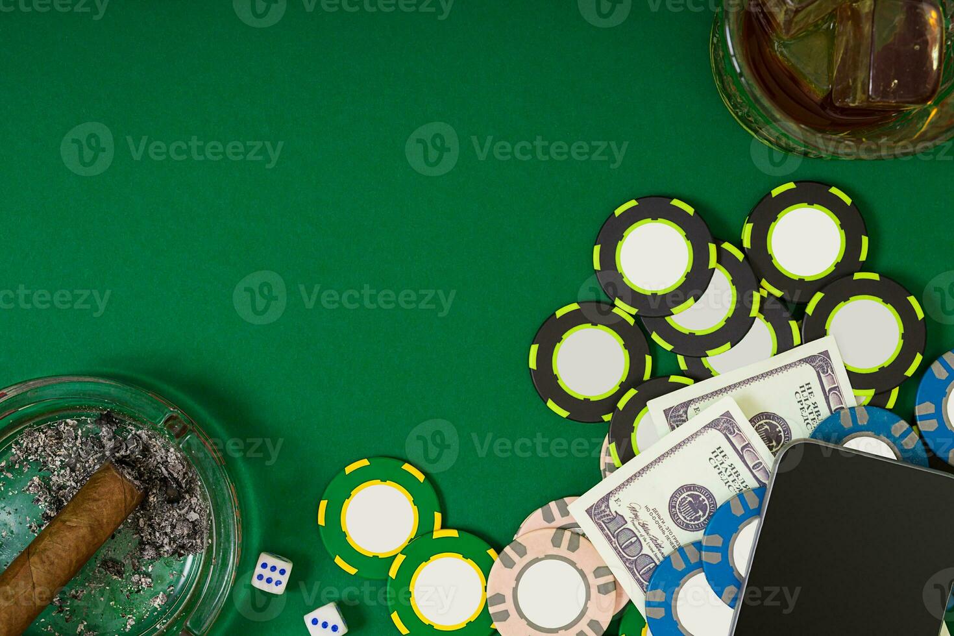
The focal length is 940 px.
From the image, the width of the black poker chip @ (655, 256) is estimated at 4.0 cm.
